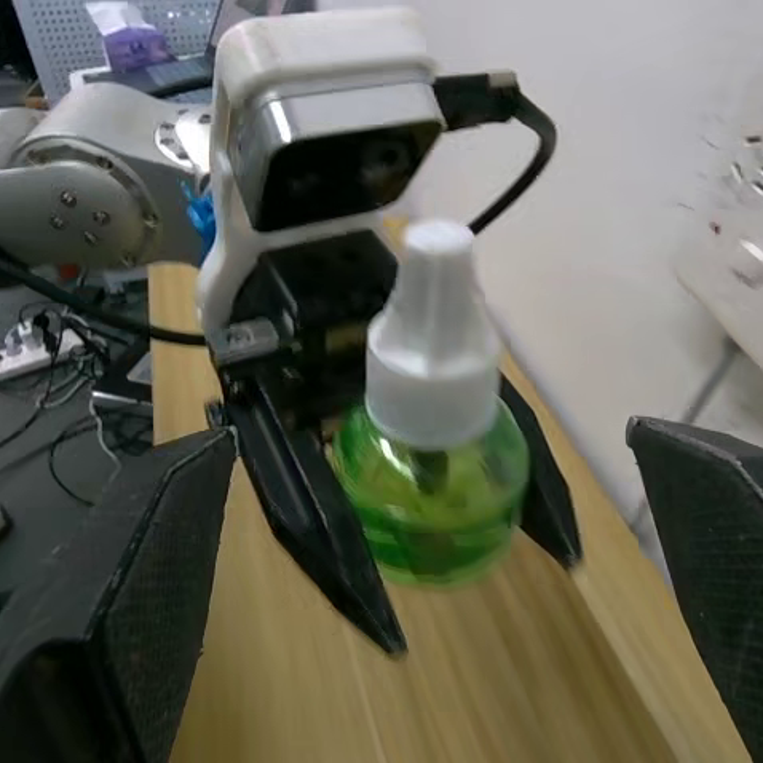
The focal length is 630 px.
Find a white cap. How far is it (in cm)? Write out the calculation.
Pixel: (434, 343)
Edge pixels: (370, 332), (497, 338)
Apparent size = sqrt((497 - 370)**2 + (338 - 332)**2) = 127 px
True size ~ 2.4 cm
Depth = focal length * true size / apparent size = 630 * 2.4 / 127 = 11.9 cm
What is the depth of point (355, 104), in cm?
12.8
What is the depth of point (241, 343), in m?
0.168
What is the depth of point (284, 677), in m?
0.316
